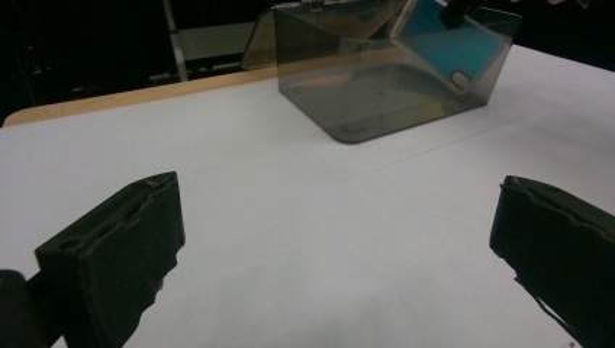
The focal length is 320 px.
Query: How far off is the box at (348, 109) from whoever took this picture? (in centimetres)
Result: Somewhere near 28.3 centimetres.
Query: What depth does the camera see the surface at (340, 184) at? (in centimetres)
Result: Maybe 26.1 centimetres.
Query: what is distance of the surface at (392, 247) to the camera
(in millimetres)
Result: Somewhere near 210 millimetres.
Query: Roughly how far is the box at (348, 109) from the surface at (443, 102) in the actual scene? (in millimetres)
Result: approx 123 millimetres
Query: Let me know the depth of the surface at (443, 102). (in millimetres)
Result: Maybe 336 millimetres.
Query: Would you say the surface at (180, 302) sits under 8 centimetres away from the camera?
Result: no
